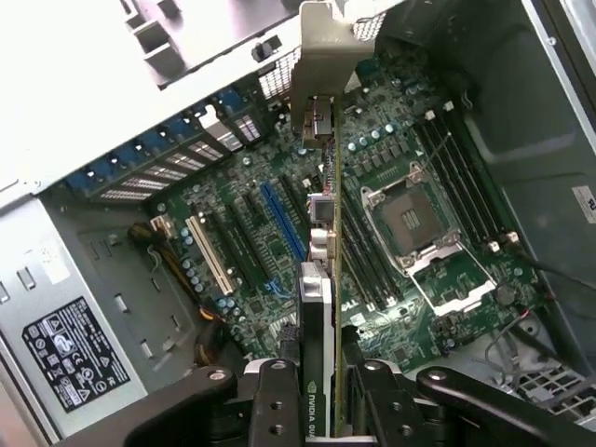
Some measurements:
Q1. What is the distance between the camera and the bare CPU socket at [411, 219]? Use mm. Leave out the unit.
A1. 375

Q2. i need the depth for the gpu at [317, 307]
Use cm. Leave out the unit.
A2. 13.2

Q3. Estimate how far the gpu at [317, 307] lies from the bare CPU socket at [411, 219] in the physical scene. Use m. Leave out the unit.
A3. 0.270

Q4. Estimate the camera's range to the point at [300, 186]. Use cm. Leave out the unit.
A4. 37.6

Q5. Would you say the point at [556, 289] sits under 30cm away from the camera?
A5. no

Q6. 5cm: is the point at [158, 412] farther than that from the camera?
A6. yes

